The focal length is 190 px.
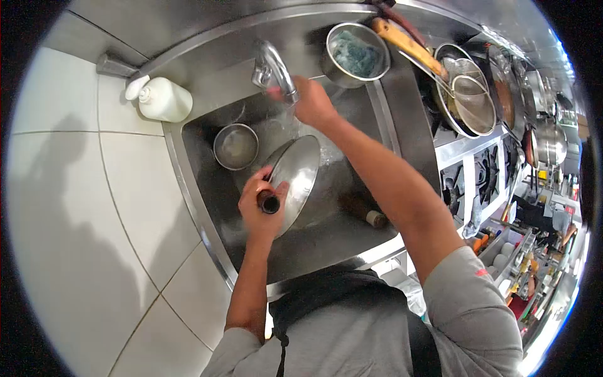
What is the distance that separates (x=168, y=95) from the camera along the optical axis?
0.946ft

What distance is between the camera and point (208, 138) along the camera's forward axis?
1.976ft

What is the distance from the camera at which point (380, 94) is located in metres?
0.451

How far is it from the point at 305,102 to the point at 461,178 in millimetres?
684

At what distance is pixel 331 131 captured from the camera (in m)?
0.337

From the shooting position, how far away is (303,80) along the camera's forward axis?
0.330m

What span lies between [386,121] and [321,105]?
24.0 cm

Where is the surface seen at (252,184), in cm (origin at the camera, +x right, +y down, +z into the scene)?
(-9.3, 0.1, 37.0)

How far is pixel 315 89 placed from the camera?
0.337 m

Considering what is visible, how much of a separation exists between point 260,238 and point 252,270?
0.071 meters

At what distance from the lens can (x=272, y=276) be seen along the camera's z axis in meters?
0.716

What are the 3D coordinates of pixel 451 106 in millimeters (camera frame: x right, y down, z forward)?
(441, -228, 399)

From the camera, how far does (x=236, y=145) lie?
697 mm

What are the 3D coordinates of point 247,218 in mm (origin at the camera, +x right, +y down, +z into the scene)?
(-102, 66, 358)

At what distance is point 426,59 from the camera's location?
0.875ft
